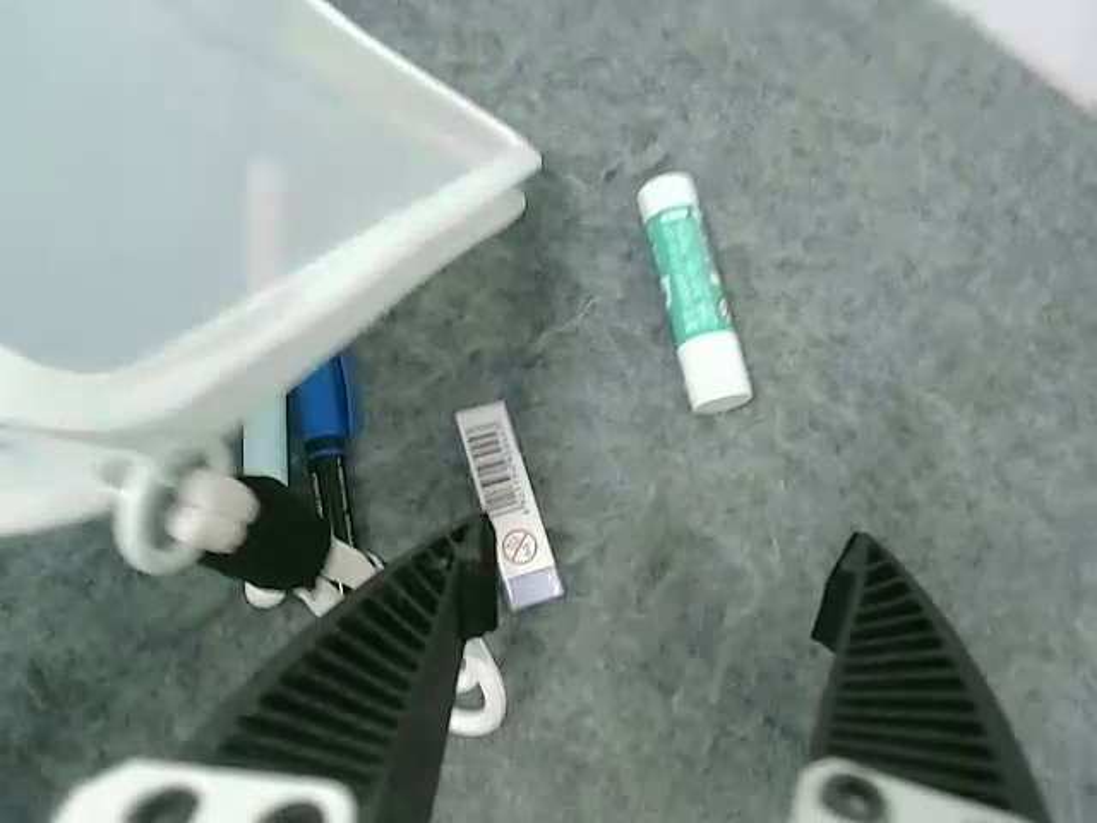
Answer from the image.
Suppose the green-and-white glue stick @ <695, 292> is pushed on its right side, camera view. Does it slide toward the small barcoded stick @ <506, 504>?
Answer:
yes
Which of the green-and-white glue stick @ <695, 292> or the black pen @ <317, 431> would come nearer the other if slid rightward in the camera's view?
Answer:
the black pen
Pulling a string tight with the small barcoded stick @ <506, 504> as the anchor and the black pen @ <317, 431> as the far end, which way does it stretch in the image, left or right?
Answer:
left
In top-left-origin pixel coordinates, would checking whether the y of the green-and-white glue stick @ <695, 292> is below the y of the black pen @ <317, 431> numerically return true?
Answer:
yes
